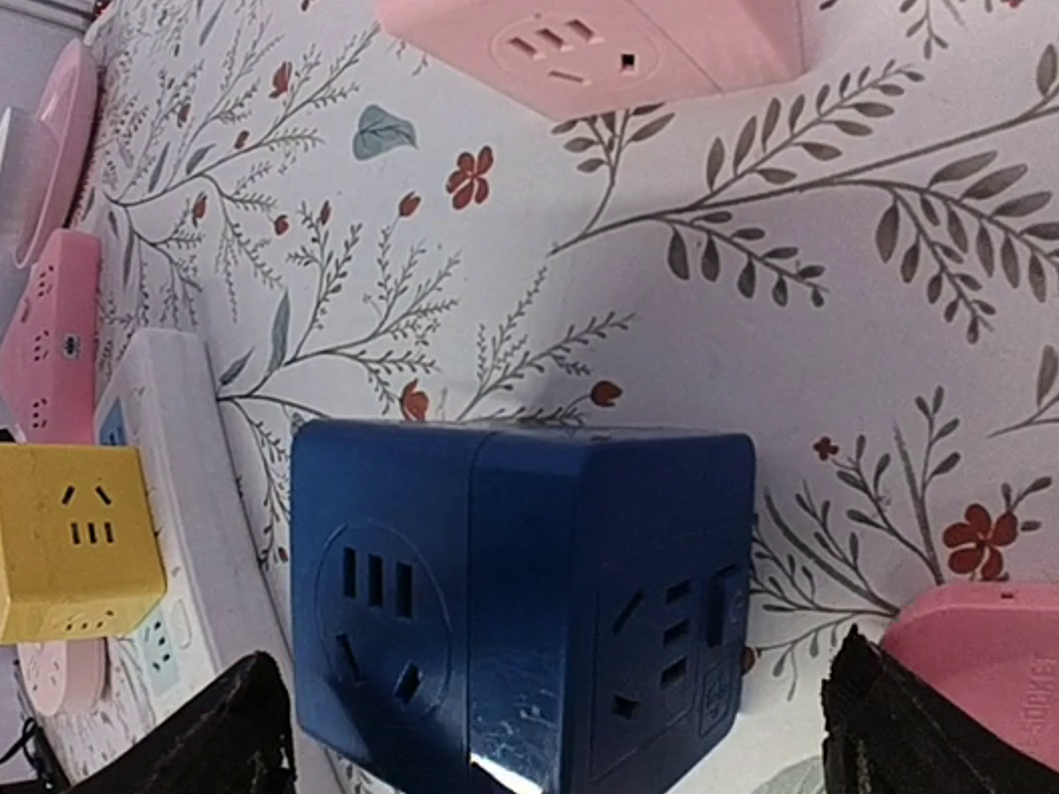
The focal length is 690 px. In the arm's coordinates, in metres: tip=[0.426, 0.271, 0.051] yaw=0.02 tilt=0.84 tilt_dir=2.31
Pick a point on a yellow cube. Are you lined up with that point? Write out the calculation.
Yellow cube: pixel (73, 555)
Going straight down, the gripper lands at: (558, 696)
Gap right in the picture ≈ -0.180 m
Gap up in the picture ≈ 0.001 m
Picture right, in the arm's axes = (cos(yaw), sin(yaw)) = (cos(0.02), sin(0.02)) = (1.000, 0.020)
Picture up, in the arm's axes = (-sin(yaw), cos(yaw)) = (-0.020, 1.000)
Move = gap right · picture right + gap up · picture up = -0.180 · (1.000, 0.020) + 0.001 · (-0.020, 1.000) = (-0.180, -0.003) m
Target = tip + move = (0.426, 0.271) + (-0.180, -0.003) = (0.246, 0.268) m
Length of the move = √((-0.180)² + (-0.003)²) = 0.180 m
Lined up (within 0.02 m)? 0.180 ≥ 0.02, so no
